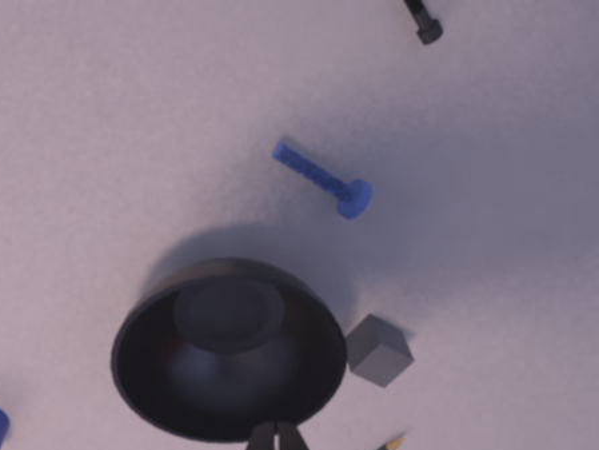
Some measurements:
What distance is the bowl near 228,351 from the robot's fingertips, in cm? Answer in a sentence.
Measured from the fingertips, the bowl near 228,351 is 16.1 cm away.
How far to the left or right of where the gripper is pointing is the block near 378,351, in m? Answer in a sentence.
The side offset from the fingertips to the block near 378,351 works out to 0.060 m to the right.
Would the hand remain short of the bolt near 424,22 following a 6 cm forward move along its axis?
yes
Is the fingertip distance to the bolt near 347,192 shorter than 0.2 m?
yes
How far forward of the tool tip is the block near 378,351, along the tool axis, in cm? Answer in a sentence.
The gripper's remaining advance to be level with the block near 378,351 is 11.1 cm.
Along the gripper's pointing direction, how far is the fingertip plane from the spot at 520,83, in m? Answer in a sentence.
Moving straight along its axis, the tool tip reaches the level of the spot at 520,83 after 0.141 m.
